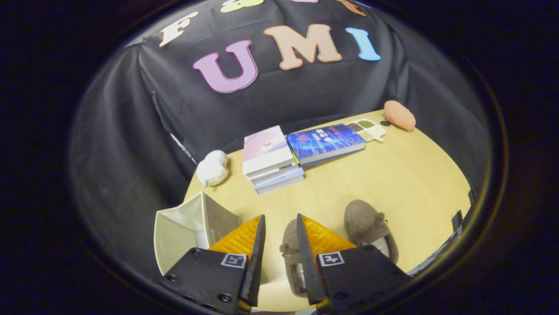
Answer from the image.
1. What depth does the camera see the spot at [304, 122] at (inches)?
It's about 30.6 in away.
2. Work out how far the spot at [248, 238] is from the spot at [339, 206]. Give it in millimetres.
Just about 321 mm.
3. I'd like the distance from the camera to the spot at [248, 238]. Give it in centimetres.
Estimated at 9.4 cm.
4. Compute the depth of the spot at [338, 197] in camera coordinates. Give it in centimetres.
Its depth is about 37.3 cm.
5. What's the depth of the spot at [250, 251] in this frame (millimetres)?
Somewhere near 77 mm.
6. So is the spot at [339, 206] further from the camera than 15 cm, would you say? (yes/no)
yes
